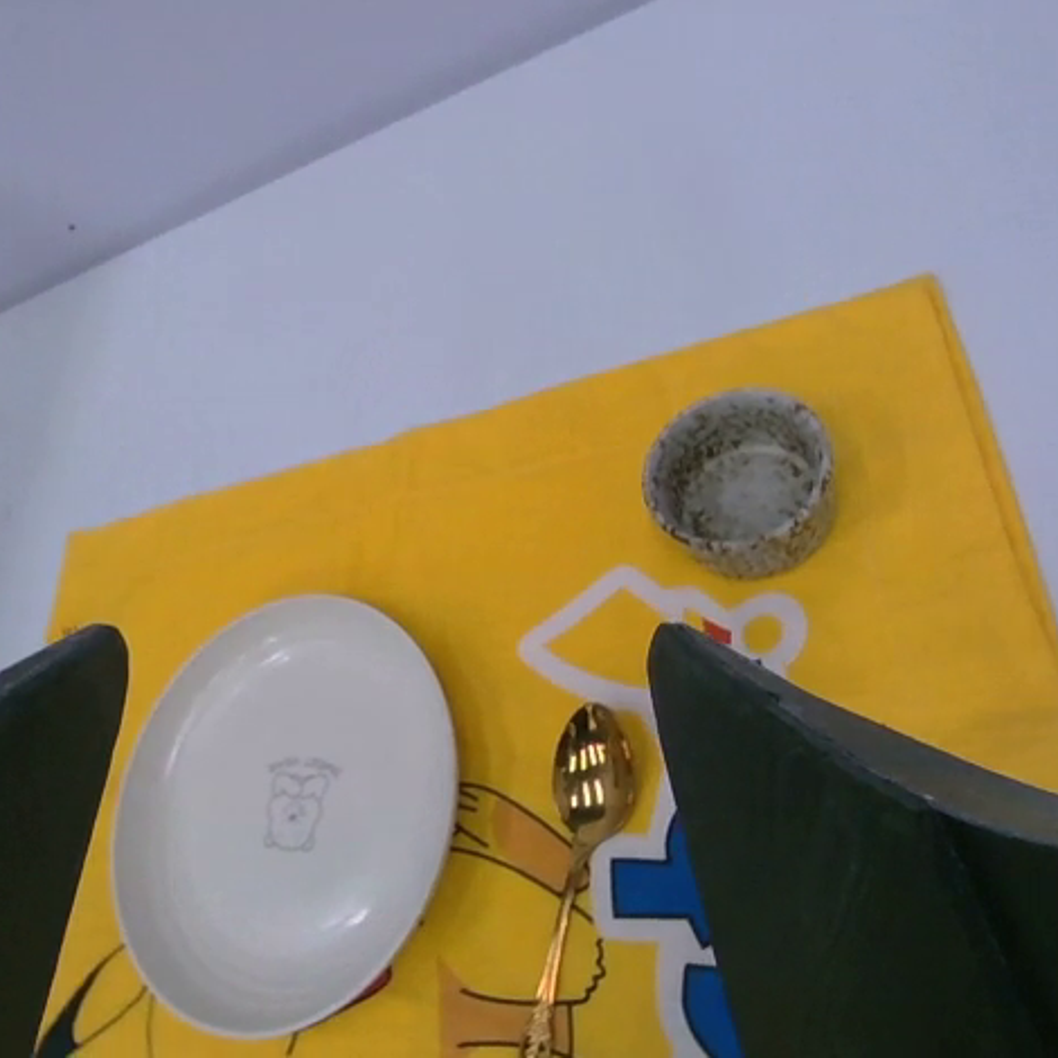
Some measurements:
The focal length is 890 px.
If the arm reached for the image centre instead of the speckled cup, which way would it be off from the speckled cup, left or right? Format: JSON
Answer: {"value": "left"}
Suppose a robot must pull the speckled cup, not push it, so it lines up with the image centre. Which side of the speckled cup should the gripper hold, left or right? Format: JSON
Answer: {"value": "left"}
